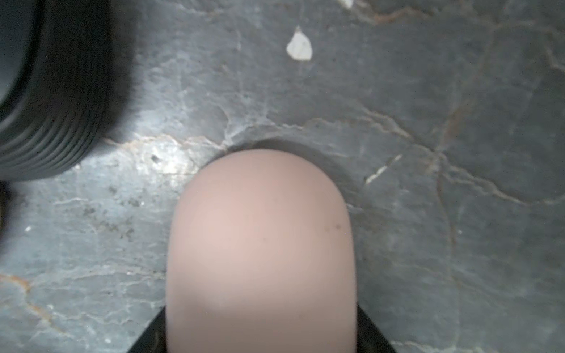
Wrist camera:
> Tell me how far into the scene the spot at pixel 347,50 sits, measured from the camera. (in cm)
Measured from the camera, the spot at pixel 347,50 is 7.2 centimeters away.
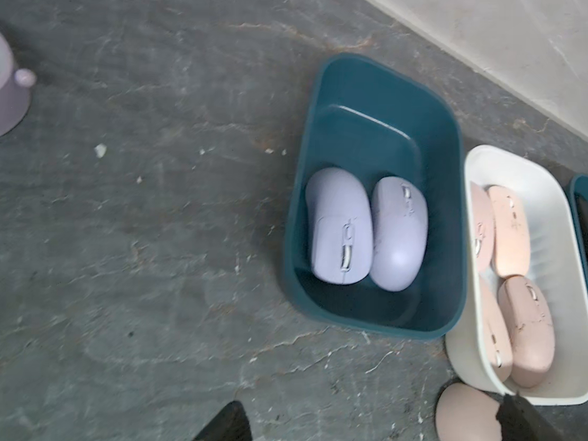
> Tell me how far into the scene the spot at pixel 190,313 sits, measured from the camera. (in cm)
Measured from the camera, the spot at pixel 190,313 is 29.6 centimeters away.
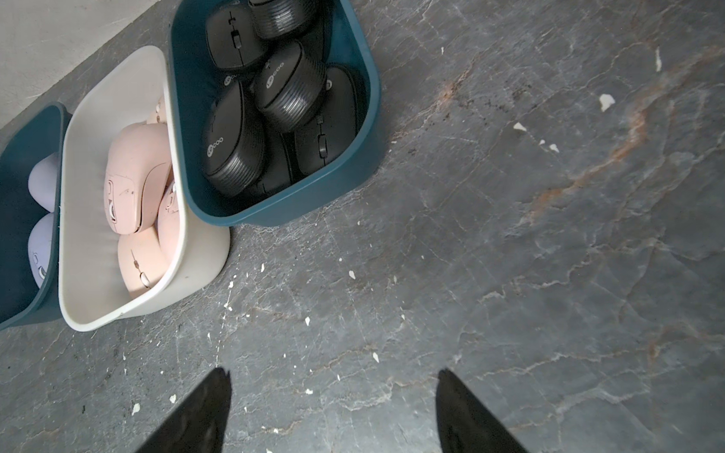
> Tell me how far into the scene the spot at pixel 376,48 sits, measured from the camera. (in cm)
Measured from the camera, the spot at pixel 376,48 is 25.8 centimeters away.
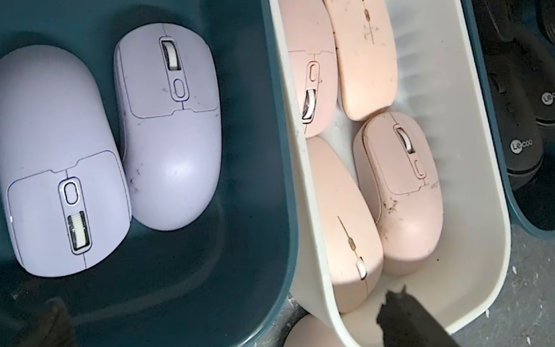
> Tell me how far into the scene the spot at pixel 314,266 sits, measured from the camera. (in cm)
Measured from the camera, the spot at pixel 314,266 is 25.7 centimeters away.
